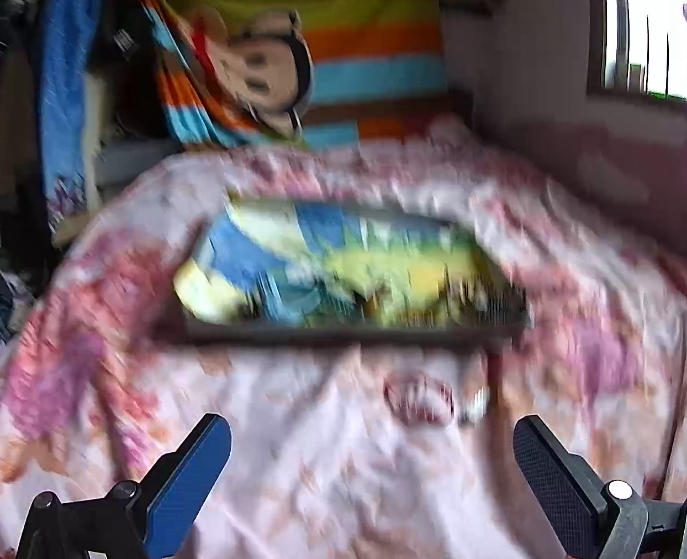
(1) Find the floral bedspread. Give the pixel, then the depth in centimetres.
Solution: column 322, row 489, 18.4cm
